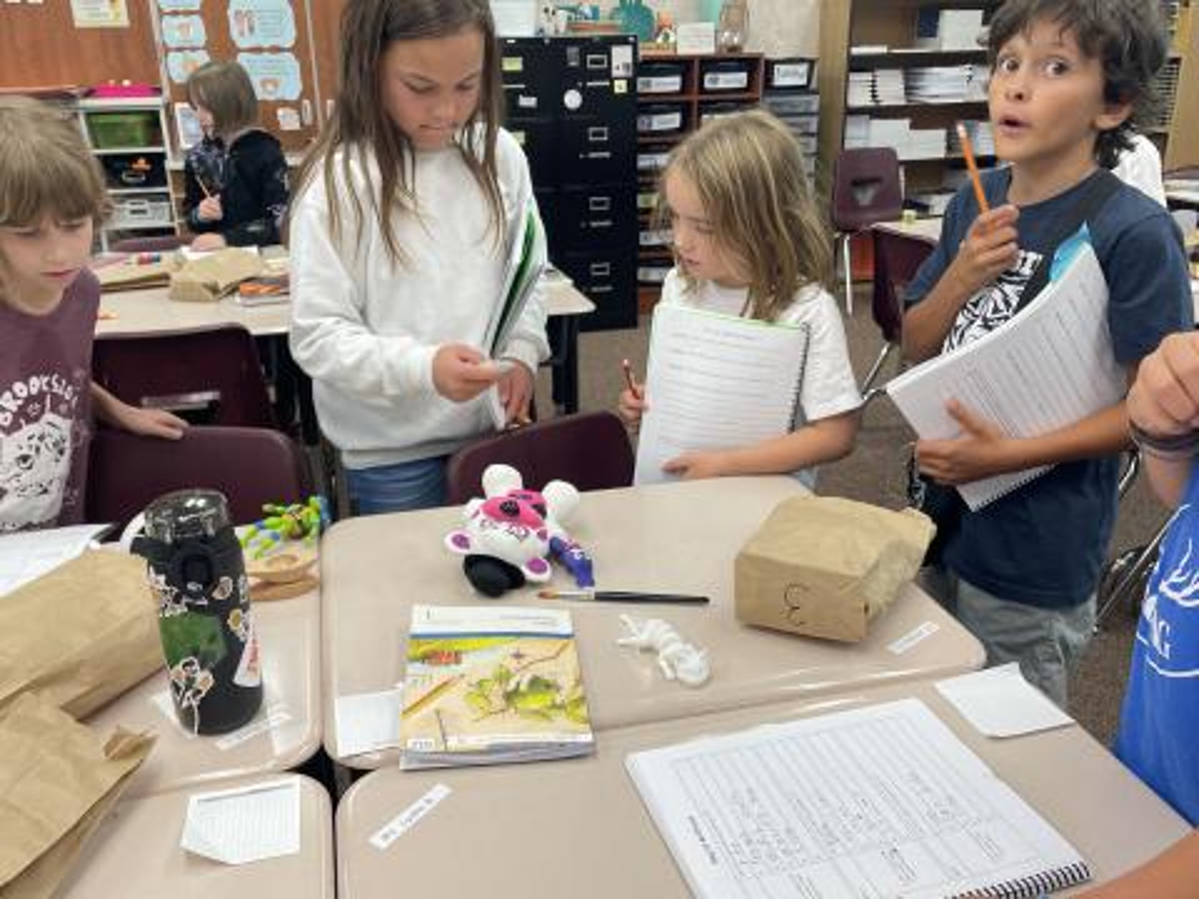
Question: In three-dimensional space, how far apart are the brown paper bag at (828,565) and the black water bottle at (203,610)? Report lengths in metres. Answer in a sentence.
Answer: The actual distance between the brown paper bag at (828,565) and the black water bottle at (203,610) is close to 0.60 m.

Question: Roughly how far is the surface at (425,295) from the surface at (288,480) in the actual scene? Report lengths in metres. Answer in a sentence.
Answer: Measured in 3D, the distance from the surface at (425,295) to the surface at (288,480) is 0.31 m.

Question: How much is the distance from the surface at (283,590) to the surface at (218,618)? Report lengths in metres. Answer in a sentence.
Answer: The direct distance between the surface at (283,590) and the surface at (218,618) works out to 0.28 m.

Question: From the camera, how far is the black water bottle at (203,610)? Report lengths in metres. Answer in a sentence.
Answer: The camera is separated from the black water bottle at (203,610) by 1.29 m.

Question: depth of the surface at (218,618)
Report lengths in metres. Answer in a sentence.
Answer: The depth of the surface at (218,618) is 1.30 m.

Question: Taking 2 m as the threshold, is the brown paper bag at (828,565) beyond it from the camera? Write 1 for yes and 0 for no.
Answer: 0

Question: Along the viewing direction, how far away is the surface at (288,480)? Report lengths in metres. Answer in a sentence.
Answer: The depth at the surface at (288,480) is 1.96 m.

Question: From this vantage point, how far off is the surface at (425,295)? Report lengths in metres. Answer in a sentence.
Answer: In camera coordinates, the surface at (425,295) has a depth of 1.95 m.

